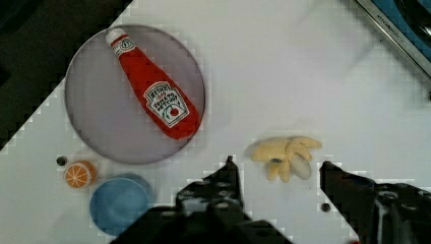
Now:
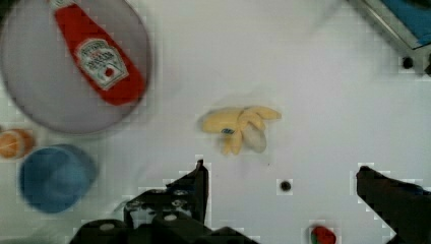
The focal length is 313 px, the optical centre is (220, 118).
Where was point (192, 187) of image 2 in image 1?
on the gripper
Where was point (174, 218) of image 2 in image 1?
on the gripper
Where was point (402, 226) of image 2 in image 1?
on the gripper
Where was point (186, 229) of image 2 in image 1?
on the gripper
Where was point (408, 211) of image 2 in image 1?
on the gripper
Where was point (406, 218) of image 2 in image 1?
on the gripper
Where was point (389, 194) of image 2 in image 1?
on the gripper
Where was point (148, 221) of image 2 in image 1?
on the gripper
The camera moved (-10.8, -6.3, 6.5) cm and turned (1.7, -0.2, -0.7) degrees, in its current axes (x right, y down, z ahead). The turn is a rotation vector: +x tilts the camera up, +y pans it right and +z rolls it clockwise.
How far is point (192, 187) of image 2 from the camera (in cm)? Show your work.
Match in image 1: it moves with the camera, so can't triangulate
Depth ~ 12.7 cm
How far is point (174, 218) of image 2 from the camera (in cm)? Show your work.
Match in image 1: it moves with the camera, so can't triangulate
Depth ~ 9.9 cm
